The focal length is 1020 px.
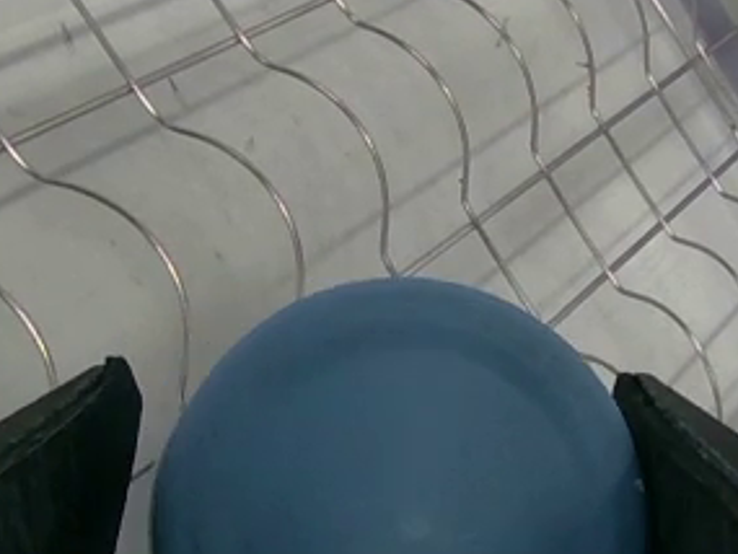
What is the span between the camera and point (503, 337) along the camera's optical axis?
0.120 metres

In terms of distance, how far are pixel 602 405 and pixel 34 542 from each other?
2.63 inches

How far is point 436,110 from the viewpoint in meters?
0.386

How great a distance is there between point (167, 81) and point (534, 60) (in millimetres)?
164

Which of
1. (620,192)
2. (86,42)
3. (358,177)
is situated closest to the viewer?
(86,42)

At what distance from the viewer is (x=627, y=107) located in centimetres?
43.5

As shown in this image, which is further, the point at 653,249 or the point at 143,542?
the point at 653,249

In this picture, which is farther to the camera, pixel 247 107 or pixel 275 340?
pixel 247 107

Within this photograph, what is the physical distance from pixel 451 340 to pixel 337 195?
23.8cm

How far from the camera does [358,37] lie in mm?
375

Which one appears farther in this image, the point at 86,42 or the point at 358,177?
the point at 358,177

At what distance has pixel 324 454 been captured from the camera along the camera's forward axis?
0.112 meters

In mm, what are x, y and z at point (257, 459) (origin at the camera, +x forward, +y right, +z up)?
(113, -12, -20)

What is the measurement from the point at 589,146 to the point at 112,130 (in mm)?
203

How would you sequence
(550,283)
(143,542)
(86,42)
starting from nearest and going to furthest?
(143,542)
(86,42)
(550,283)

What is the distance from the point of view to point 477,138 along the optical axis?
393mm

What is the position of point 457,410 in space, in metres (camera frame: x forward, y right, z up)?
(0.114, 0.010, -0.015)

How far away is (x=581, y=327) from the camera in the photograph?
0.393 m

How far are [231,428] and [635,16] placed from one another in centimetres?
39.8

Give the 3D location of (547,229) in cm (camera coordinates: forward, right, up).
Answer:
(39.8, 7.1, 1.9)

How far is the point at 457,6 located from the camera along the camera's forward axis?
0.406m

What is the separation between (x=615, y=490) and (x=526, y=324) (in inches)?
0.87

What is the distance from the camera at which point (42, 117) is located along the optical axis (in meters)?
0.306
